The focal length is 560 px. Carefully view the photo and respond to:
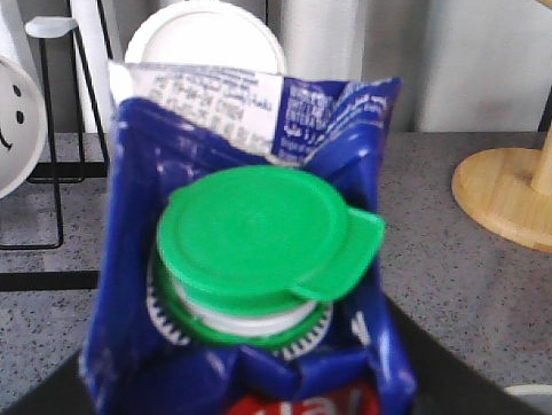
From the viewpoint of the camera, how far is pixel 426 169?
0.48 m

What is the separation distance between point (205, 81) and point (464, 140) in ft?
1.53

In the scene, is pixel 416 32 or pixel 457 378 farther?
pixel 416 32

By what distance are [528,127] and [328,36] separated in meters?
0.21

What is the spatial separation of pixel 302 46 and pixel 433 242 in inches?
7.92

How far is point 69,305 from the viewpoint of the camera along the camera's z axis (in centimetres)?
33.7

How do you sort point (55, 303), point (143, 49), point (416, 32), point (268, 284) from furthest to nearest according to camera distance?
point (416, 32) > point (55, 303) > point (143, 49) > point (268, 284)

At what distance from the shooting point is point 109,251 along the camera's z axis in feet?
0.26

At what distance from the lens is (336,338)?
8.6 cm

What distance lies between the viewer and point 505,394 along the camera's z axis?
7.6cm

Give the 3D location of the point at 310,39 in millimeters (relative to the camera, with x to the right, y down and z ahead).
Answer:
(30, -142, 471)

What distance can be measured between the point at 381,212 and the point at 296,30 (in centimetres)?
17.3

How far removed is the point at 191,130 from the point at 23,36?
0.42 m

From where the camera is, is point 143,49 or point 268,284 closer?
point 268,284

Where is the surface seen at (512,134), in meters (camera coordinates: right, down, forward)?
(0.220, -0.068, 0.527)

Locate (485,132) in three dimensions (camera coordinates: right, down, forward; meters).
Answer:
(0.197, -0.071, 0.534)

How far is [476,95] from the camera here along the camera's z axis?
20.13 inches

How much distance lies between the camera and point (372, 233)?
84mm

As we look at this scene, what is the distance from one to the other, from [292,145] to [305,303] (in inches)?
1.27

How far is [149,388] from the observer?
0.256ft

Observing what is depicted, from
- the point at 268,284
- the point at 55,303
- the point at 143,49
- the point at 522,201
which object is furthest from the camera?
the point at 522,201

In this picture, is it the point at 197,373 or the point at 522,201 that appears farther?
the point at 522,201

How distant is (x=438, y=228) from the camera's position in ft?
1.35
